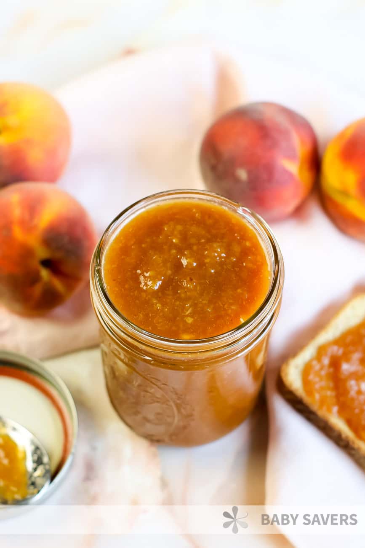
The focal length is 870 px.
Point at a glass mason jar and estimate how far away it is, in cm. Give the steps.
Position in the image: (184, 367)
Edge pixels: (173, 444), (202, 192)
Size in pixels = √((202 - 173)² + (444 - 192)²) = 254 px
True size ≈ 11.9 cm
Depth = focal length × true size / size in pixels = 870 × 11.9 / 254 = 40.8 cm
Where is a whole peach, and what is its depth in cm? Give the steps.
Position in the image: (261, 158)
Edge pixels: (205, 134), (313, 180)
Size in pixels = √((313 - 205)² + (180 - 134)²) = 117 px
True size ≈ 6.7 cm
Depth = focal length × true size / size in pixels = 870 × 6.7 / 117 = 49.8 cm
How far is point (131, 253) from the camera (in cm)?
39.5
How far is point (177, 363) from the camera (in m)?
0.384
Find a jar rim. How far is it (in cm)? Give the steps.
Position in the image: (189, 343)
Edge pixels: (90, 277), (282, 275)
Size in pixels = √((282 - 90)² + (277 - 275)²) = 192 px
True size ≈ 8.5 cm
Depth = focal length × true size / size in pixels = 870 × 8.5 / 192 = 38.5 cm
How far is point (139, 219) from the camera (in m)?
0.408
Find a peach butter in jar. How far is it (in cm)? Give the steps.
Position in the image: (185, 312)
Edge pixels: (178, 444), (191, 190)
Size in pixels = √((191 - 178)² + (444 - 190)²) = 254 px
True size ≈ 11.5 cm
Depth = focal length × true size / size in pixels = 870 × 11.5 / 254 = 39.4 cm
